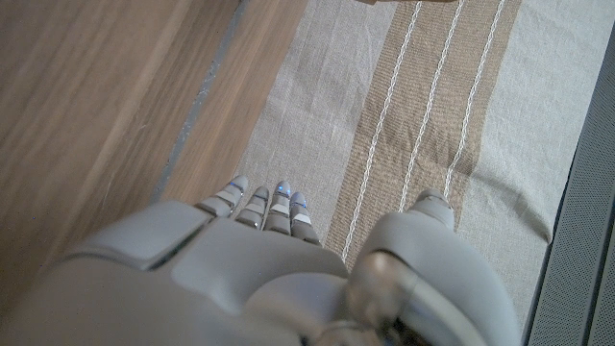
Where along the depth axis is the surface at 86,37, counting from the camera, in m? 0.123 meters.
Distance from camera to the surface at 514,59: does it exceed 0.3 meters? Yes.
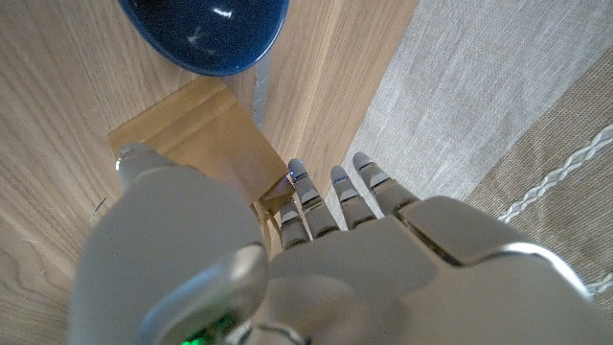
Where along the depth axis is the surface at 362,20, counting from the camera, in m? 0.297 meters.
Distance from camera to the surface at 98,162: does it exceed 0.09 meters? Yes.
